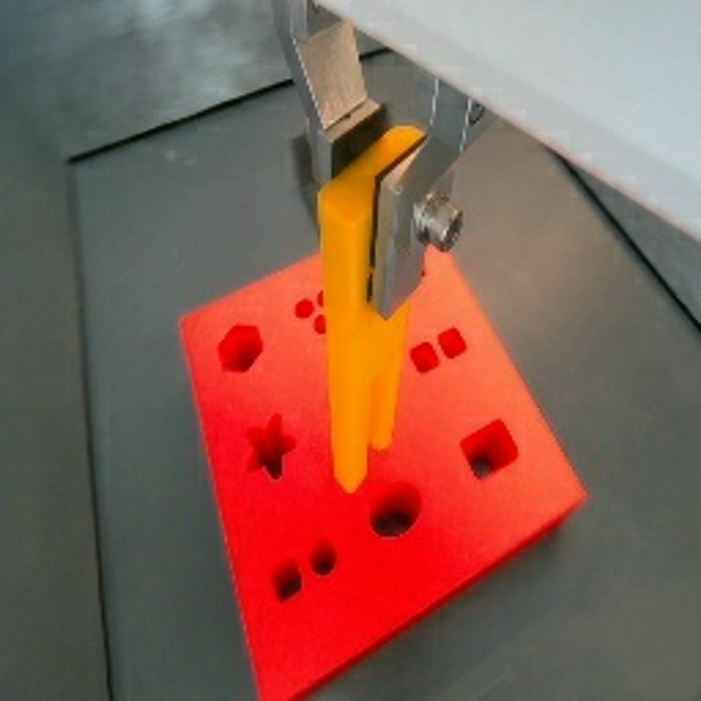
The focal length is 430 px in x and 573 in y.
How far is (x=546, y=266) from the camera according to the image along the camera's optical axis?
1.412ft

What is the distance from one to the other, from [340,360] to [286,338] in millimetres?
186

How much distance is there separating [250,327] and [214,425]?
6.9cm

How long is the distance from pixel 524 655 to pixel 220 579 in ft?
0.717

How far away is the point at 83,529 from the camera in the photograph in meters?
0.321

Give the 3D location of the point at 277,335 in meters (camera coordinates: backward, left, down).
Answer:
(-0.345, 0.052, -0.011)

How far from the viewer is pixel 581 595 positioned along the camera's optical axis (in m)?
0.305

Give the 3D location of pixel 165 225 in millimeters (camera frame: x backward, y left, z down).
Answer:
(-468, 194, -105)

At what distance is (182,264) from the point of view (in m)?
0.445

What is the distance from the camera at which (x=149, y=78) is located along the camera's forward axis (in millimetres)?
522

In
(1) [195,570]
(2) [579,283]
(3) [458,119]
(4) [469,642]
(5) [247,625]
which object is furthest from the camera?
(2) [579,283]

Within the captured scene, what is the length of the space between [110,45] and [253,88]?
16.7cm

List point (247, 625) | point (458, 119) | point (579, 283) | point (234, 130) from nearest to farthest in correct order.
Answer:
1. point (458, 119)
2. point (247, 625)
3. point (579, 283)
4. point (234, 130)

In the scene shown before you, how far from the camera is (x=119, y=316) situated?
1.374ft

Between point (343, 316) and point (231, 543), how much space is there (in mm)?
186

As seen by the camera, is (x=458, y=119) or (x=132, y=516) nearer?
(x=458, y=119)

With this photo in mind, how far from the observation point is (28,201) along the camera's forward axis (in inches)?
17.04

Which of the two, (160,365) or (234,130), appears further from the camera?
(234,130)

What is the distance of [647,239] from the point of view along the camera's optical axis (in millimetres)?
426

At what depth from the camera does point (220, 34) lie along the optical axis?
533 millimetres

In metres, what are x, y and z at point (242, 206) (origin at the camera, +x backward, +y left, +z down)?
(-0.477, 0.111, -0.123)

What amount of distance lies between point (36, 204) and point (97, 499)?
0.256 metres

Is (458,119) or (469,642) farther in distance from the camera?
(469,642)
